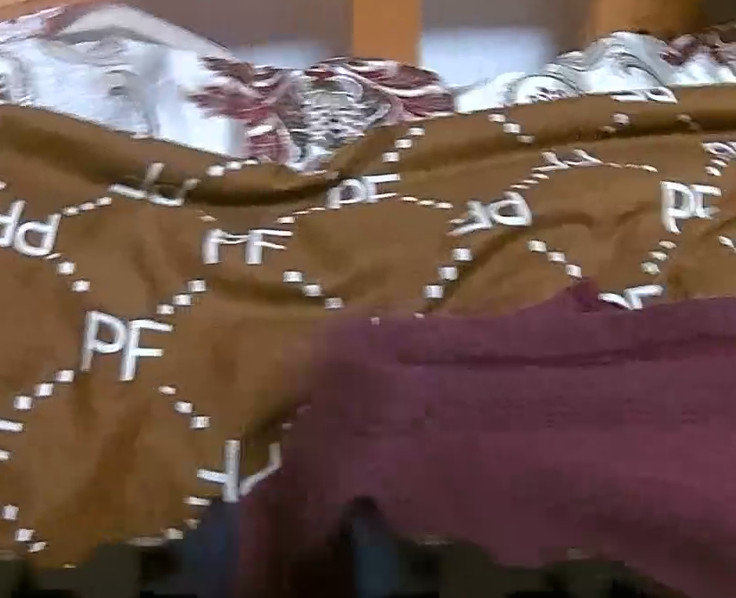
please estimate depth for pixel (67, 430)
Close to 20.0 centimetres.
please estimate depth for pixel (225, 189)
Close to 29.0 centimetres.
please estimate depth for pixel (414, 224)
Close to 26.8 centimetres.
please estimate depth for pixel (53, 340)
Close to 21.6 centimetres.
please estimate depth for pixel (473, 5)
Close to 43.3 centimetres.
